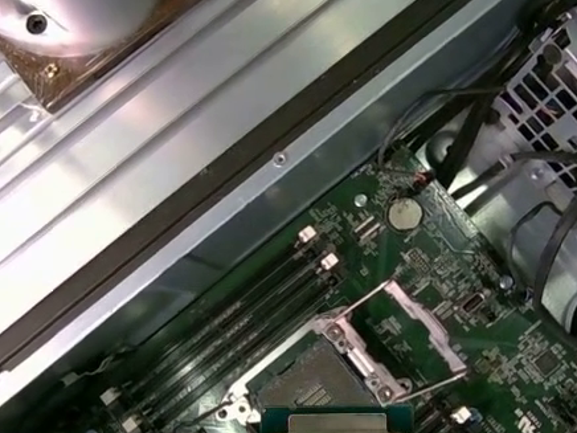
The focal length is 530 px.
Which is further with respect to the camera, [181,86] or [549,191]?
[181,86]

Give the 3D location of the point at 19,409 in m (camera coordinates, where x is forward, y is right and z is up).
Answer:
(0.247, -0.129, -0.092)

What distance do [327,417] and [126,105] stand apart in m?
0.287

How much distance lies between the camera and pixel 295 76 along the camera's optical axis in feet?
1.193

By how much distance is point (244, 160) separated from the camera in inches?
6.91

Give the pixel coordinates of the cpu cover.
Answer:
(409, 323)

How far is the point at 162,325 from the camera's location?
1.036ft

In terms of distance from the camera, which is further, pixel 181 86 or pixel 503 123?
pixel 181 86

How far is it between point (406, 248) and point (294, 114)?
0.165m

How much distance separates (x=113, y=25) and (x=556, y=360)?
34.8cm

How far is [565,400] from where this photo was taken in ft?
0.972

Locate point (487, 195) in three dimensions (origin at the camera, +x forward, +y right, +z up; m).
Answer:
(0.334, 0.128, 0.014)

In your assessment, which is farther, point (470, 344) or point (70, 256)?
point (70, 256)

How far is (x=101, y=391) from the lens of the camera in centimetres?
31.2

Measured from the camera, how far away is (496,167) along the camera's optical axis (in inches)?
13.25

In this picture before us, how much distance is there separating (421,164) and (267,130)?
17.2 cm

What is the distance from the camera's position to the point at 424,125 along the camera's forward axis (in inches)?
13.51

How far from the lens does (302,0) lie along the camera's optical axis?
37.3 cm
